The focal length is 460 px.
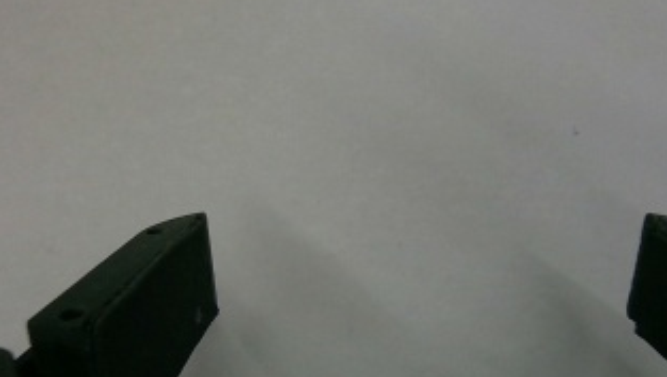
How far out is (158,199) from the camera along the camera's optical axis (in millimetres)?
126

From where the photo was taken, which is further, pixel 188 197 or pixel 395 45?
pixel 395 45

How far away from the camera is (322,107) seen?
138mm

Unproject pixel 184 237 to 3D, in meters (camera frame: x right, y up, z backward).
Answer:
(-0.024, -0.008, -0.078)

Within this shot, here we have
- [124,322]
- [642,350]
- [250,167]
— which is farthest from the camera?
[250,167]

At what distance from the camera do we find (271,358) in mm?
106

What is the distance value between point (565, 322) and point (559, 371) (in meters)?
0.012

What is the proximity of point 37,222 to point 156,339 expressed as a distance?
0.244 ft

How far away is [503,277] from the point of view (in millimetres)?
112

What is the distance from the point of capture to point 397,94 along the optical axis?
139mm

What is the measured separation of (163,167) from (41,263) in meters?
0.036

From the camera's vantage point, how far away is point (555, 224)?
118mm

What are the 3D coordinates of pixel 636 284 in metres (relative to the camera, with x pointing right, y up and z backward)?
(0.057, -0.018, -0.081)

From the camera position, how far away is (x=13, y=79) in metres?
0.146

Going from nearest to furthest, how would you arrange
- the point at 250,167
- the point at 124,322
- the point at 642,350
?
1. the point at 124,322
2. the point at 642,350
3. the point at 250,167

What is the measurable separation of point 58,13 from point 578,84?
0.549ft

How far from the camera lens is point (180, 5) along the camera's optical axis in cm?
15.9

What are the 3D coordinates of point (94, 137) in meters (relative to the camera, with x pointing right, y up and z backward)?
(-0.066, 0.014, -0.136)

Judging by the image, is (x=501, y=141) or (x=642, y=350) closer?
(x=642, y=350)

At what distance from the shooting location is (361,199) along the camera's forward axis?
12.4 cm

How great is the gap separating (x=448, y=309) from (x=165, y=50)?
115mm

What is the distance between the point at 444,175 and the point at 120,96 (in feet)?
0.317

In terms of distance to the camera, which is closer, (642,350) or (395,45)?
(642,350)
